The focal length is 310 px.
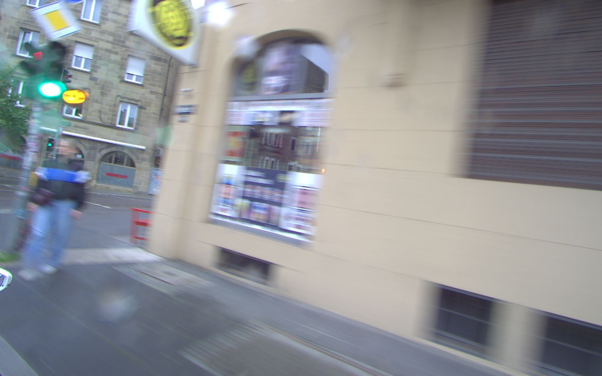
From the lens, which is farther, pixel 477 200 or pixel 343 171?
pixel 343 171

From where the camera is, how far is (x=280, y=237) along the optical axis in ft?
15.2

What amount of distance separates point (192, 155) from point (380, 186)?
3415 millimetres

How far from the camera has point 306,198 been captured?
4.53 meters

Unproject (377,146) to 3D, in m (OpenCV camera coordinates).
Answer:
(0.93, -0.59, 3.81)

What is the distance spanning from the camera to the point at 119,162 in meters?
28.5

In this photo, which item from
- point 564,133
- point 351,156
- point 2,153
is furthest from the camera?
point 2,153

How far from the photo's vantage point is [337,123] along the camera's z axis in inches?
162

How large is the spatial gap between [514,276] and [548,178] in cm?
99

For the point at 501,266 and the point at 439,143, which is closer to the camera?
the point at 501,266

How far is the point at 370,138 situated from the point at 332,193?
832 mm

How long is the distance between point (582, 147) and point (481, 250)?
1283 mm

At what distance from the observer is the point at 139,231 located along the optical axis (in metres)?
7.40

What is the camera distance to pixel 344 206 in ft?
13.1

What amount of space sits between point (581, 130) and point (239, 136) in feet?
14.6

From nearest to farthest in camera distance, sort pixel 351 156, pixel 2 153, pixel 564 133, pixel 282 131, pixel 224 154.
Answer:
pixel 564 133
pixel 351 156
pixel 282 131
pixel 224 154
pixel 2 153

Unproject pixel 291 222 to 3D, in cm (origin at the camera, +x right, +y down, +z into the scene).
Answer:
(-16, 37, 456)

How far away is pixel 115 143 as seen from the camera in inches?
911

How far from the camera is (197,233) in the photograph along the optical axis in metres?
5.27

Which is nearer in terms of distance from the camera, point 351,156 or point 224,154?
point 351,156

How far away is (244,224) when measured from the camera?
198 inches

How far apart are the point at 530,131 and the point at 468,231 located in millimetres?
1147

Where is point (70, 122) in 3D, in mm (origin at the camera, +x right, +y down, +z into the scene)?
(-17047, -5229, 22699)
